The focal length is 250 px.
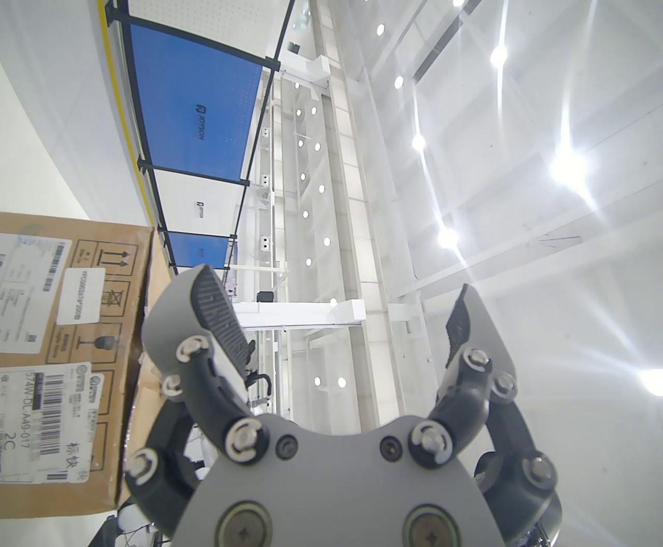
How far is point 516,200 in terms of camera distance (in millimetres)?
3946

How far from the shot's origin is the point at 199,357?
7.2cm

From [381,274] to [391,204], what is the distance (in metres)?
1.714

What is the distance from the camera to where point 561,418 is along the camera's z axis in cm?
326.0

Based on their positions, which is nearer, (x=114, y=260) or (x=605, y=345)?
(x=114, y=260)

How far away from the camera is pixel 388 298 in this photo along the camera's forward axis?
594.9cm

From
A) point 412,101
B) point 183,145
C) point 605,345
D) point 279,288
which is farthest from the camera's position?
point 279,288

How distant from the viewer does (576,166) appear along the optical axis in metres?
3.238

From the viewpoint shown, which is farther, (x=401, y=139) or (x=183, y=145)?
(x=401, y=139)

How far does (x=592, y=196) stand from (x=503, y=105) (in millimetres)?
2088

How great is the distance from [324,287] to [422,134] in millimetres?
4457

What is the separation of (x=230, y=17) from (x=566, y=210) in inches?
176.92

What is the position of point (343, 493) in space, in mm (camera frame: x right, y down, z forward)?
(1, 45, 49)

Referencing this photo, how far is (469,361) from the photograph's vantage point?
8.4 centimetres

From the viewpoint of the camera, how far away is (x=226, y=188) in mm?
2986

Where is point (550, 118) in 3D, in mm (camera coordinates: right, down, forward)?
(3140, -2304, 3410)

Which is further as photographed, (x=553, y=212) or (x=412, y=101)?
(x=412, y=101)

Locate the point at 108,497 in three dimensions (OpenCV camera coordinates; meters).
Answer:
(-0.158, 0.154, 0.150)

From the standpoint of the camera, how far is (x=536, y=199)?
369.9cm

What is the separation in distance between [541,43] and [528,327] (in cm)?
441.1

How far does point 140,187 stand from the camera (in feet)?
8.553

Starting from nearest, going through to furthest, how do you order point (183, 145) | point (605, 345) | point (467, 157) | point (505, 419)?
1. point (505, 419)
2. point (183, 145)
3. point (605, 345)
4. point (467, 157)

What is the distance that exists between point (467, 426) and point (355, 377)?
6448 millimetres
